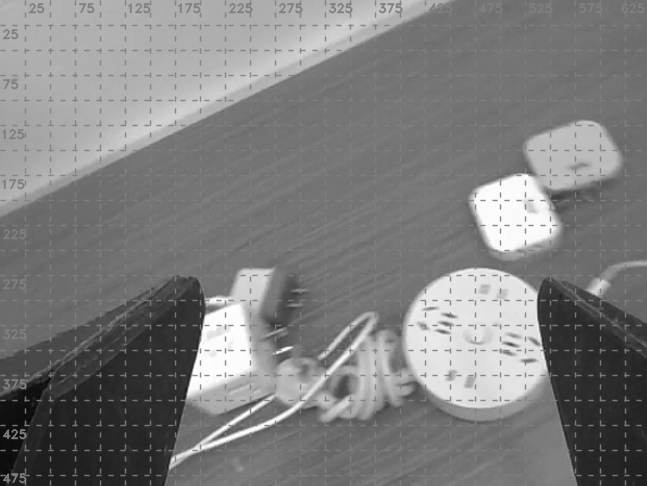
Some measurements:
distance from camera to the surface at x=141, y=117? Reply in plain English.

The surface at x=141, y=117 sits about 66.5 cm away.

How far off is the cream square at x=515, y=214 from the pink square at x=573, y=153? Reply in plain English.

Just about 7.1 cm.

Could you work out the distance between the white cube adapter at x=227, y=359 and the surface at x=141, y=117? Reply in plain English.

36.7 cm

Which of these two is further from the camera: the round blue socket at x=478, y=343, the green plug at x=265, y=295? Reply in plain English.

the green plug

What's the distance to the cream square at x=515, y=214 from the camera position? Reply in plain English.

Close to 43.2 cm.

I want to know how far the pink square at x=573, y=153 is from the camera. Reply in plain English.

I'd estimate 44.1 cm.

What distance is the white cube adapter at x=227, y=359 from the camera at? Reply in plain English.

Looks like 40.5 cm.

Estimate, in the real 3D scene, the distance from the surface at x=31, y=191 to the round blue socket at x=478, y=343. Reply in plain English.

My estimate is 54.4 cm.

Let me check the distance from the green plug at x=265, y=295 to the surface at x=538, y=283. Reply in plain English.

Just about 20.6 cm.

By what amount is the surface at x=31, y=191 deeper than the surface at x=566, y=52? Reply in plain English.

Close to 16.7 cm.

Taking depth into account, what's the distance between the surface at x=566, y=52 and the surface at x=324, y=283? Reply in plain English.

Straight line: 31.3 cm.

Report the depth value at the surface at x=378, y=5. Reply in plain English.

Roughly 63.8 cm from the viewpoint.

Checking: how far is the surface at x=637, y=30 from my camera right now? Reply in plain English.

The surface at x=637, y=30 sits about 50.4 cm away.

